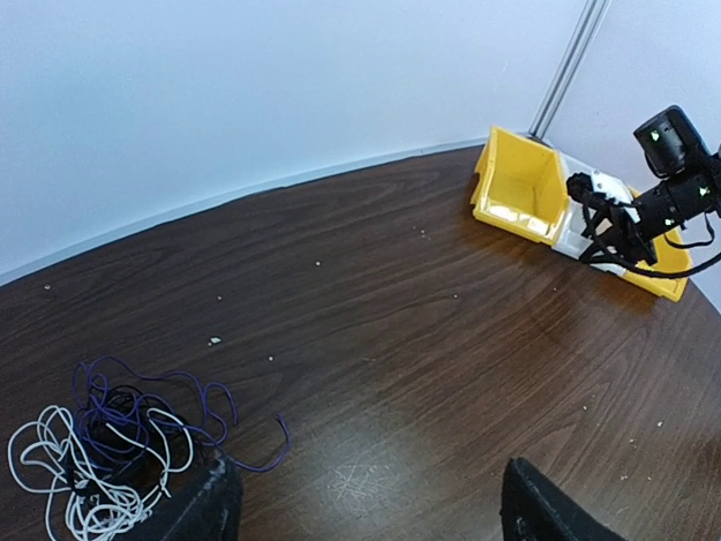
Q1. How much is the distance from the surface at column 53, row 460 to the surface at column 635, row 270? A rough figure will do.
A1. about 0.66 meters

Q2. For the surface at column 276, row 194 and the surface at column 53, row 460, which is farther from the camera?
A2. the surface at column 276, row 194

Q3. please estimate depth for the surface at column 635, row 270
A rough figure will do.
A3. about 0.41 meters

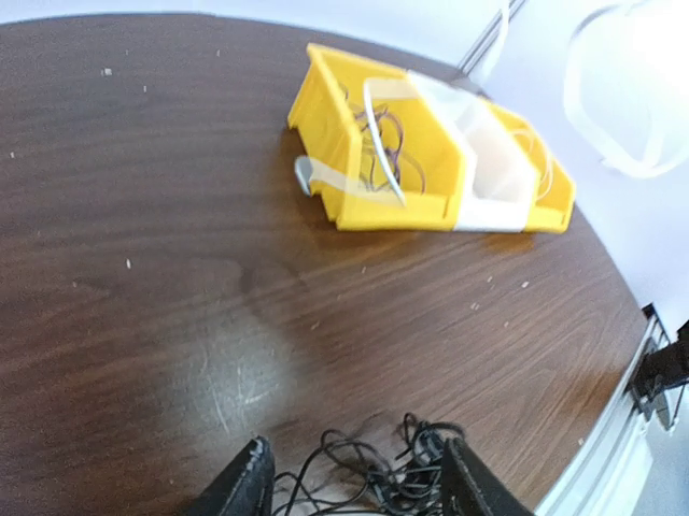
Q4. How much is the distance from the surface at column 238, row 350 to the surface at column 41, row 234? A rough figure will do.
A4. about 0.16 meters

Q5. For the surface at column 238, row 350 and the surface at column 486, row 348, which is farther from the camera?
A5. the surface at column 486, row 348

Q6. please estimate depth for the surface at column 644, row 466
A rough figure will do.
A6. about 0.32 meters

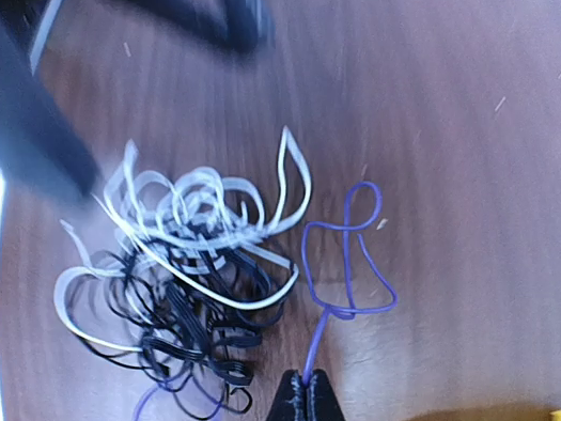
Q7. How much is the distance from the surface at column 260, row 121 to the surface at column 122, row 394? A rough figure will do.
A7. about 0.21 meters

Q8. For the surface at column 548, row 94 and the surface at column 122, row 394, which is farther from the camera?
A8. the surface at column 548, row 94

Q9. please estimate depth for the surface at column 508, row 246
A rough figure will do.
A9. about 0.22 meters

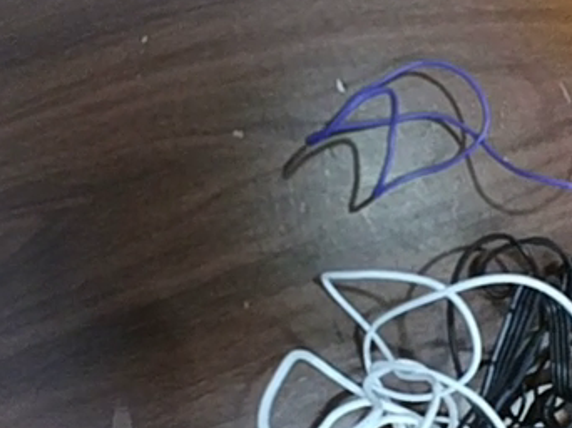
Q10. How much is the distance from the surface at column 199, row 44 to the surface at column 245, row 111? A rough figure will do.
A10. about 0.03 meters

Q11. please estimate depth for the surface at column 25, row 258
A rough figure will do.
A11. about 0.18 meters

